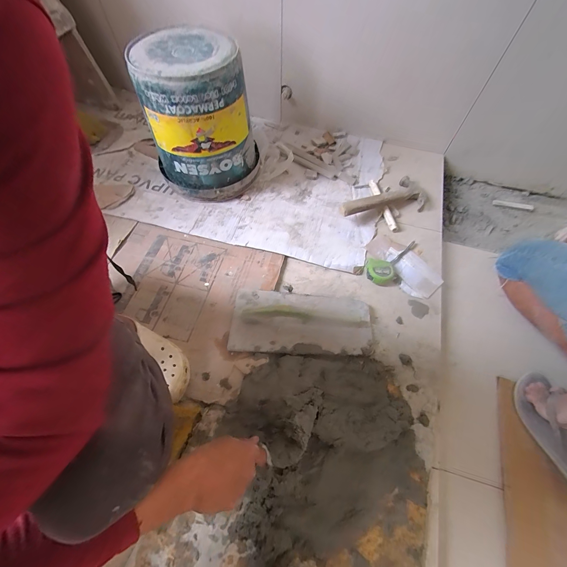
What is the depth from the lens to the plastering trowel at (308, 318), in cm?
61.6
